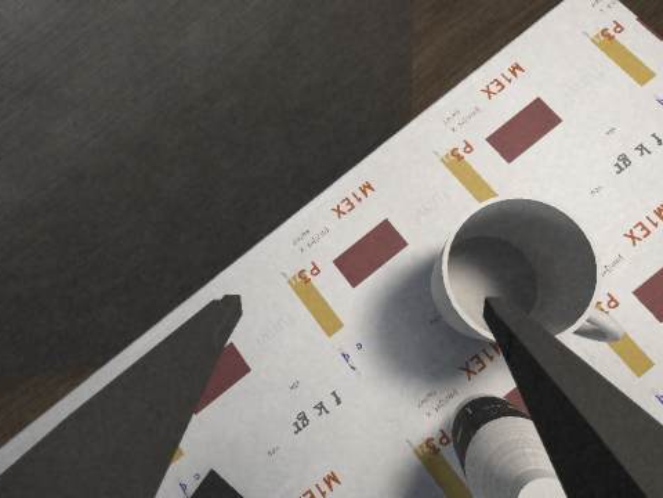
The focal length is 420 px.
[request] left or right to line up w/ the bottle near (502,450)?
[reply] From what I can see, right.
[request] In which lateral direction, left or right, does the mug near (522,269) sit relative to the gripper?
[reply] Right, I think.
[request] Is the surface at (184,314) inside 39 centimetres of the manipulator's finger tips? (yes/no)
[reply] yes
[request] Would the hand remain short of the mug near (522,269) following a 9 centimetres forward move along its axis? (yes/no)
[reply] yes
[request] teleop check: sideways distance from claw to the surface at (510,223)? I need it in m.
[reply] Roughly 0.108 metres to the right for the surface at (510,223).
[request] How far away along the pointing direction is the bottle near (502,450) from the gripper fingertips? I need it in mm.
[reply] I'd say 64 millimetres.
